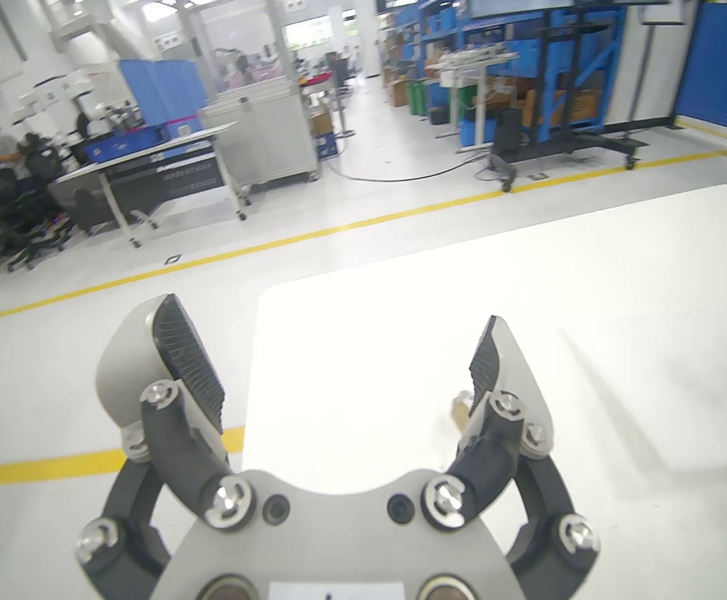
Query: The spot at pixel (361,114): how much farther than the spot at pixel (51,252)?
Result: From the camera, the spot at pixel (361,114) is more distant than the spot at pixel (51,252) by 7.7 feet.
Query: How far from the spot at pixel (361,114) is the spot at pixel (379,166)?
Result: distance from the spot at pixel (379,166) to the spot at pixel (361,114) is roughly 9.5 feet
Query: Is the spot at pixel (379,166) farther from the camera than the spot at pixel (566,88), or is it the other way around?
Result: In this photo, of the spot at pixel (379,166) and the spot at pixel (566,88), the more distant one is the spot at pixel (379,166).
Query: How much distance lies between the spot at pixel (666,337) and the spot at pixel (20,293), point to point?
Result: The actual distance between the spot at pixel (666,337) and the spot at pixel (20,293) is close to 12.7 feet.
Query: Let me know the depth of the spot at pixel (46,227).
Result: The spot at pixel (46,227) sits 9.6 feet from the camera.
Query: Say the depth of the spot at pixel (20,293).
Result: The spot at pixel (20,293) is at a depth of 7.4 feet.
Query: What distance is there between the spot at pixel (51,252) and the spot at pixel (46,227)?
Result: The distance of the spot at pixel (51,252) from the spot at pixel (46,227) is about 1.2 feet.
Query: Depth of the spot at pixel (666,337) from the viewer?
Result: Seen from the camera, the spot at pixel (666,337) lies at a depth of 1.1 feet.
